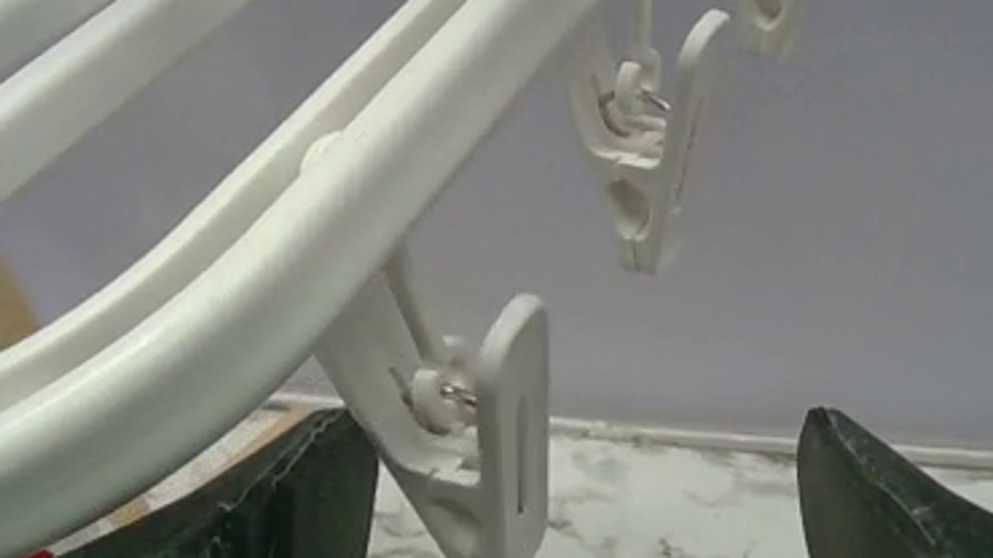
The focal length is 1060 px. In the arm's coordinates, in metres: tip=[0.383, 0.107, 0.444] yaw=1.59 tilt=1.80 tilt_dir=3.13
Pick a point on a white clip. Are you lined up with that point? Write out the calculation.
White clip: pixel (454, 419)
Spot straight below the gripper: (579, 438)
Gap right in the image ~ -0.014 m
Gap up in the image ~ -0.009 m
Image right, in the arm's axes = (cos(yaw), sin(yaw)) = (cos(1.59), sin(1.59)) = (-0.019, 1.000)
Image up, in the arm's axes = (-sin(yaw), cos(yaw)) = (-1.000, -0.019)
Move = gap right * image right + gap up * image up = -0.014 * (-0.019, 1.000) + (-0.009) * (-1.000, -0.019) = (0.009, -0.014) m
Goal = tip + move = (0.383, 0.107) + (0.009, -0.014) = (0.392, 0.093) m
Distance to move = sqrt(0.009**2 + (-0.014)**2) = 0.017 m
Lined up (within 0.02 m)? 0.017 < 0.02, so yes
